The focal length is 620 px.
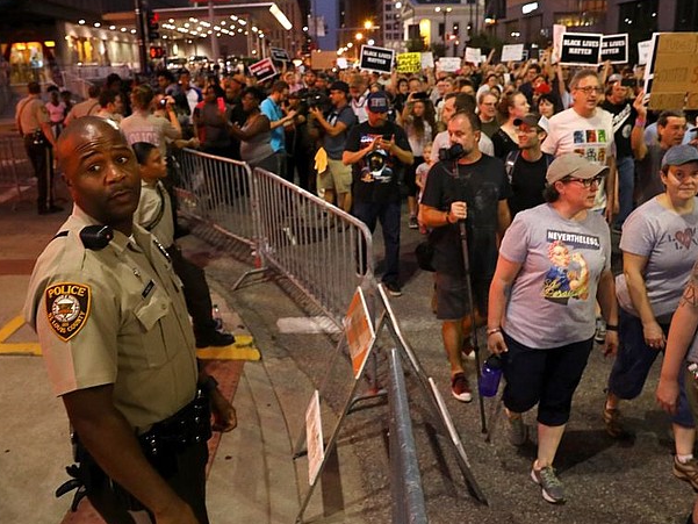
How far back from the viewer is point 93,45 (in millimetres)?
47078

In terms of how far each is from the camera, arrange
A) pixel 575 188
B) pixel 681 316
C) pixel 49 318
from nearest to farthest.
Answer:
pixel 49 318
pixel 681 316
pixel 575 188

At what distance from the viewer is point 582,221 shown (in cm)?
349

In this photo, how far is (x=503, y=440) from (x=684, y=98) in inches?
131

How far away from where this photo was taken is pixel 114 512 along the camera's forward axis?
220 centimetres

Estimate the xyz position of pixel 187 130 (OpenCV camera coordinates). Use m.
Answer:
(-3.01, -2.45, 11.56)

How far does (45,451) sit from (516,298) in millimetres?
3026

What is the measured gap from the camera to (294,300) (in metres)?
6.58

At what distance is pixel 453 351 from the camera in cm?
479

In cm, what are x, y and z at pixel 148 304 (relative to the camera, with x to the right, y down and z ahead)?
(-63, 13, 197)

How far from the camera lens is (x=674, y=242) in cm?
359

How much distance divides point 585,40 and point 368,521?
32.2 ft

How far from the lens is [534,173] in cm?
536

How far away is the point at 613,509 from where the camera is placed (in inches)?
141

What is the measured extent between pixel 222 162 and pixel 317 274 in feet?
9.40

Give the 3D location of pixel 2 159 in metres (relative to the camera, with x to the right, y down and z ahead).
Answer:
(-6.41, -1.89, 11.46)

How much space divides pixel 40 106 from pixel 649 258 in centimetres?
972

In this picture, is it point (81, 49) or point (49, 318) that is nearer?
point (49, 318)

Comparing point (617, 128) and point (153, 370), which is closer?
point (153, 370)

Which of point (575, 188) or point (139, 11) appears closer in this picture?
point (575, 188)

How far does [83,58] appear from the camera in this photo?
44.6 m

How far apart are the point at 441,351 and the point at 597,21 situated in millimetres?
59038

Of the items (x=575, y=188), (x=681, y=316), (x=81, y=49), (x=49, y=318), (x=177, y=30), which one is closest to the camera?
(x=49, y=318)
